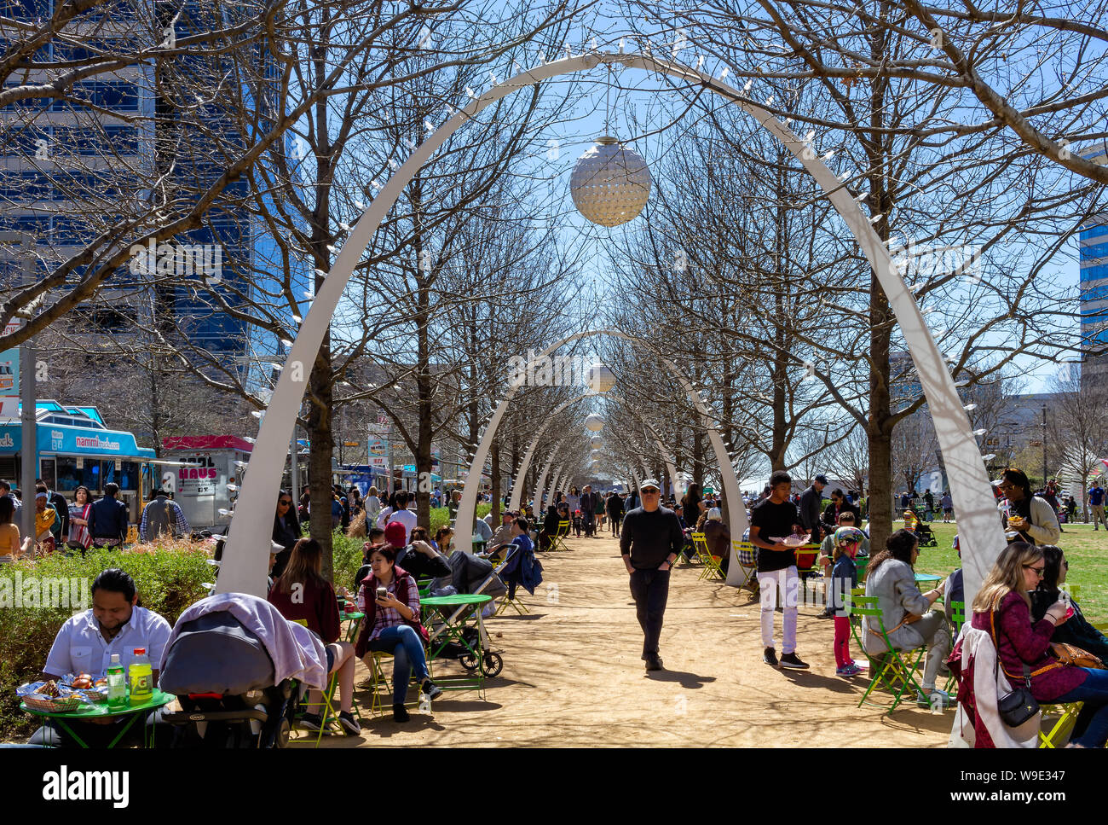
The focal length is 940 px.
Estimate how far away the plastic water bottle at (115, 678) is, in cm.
495.3
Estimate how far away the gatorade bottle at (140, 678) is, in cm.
506.6
